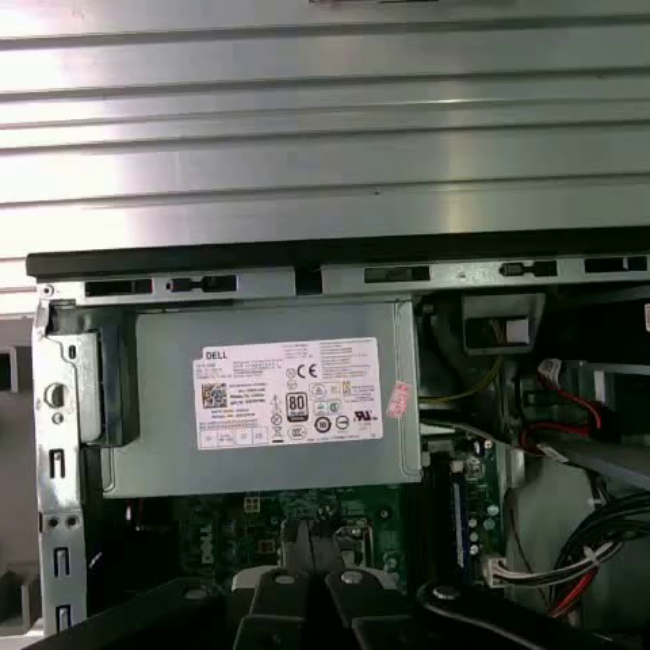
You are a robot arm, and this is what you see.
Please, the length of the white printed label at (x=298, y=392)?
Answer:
7.7 cm.
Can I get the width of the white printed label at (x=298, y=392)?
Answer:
4.2 cm.
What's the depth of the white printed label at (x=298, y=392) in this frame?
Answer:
22.4 cm.
